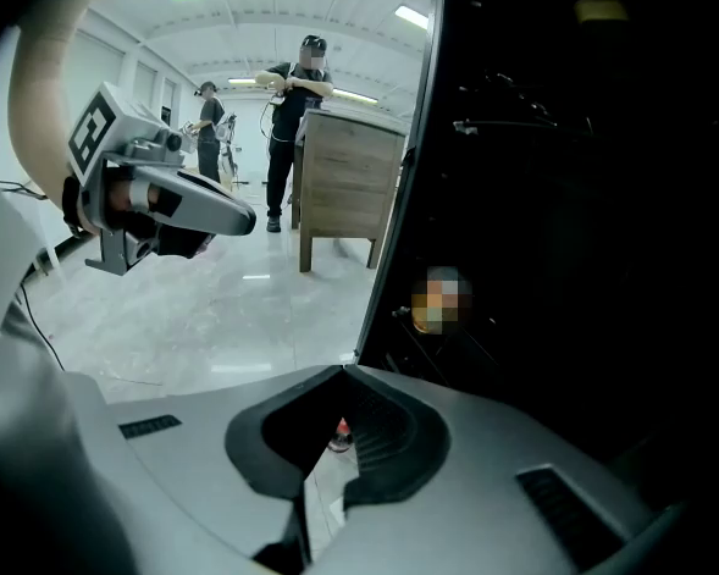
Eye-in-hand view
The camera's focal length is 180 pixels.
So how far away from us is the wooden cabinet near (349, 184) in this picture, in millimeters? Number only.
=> 767
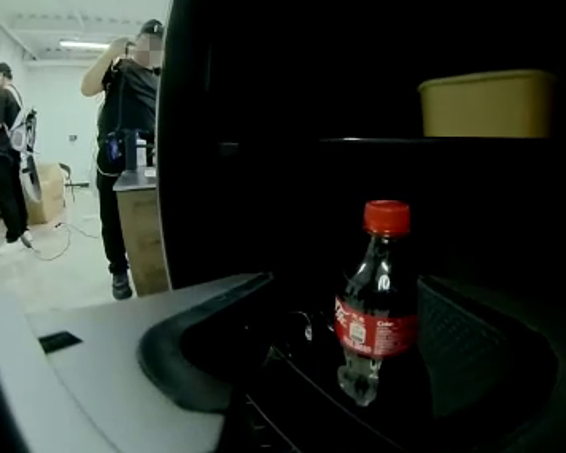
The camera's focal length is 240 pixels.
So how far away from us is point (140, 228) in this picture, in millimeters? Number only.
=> 778
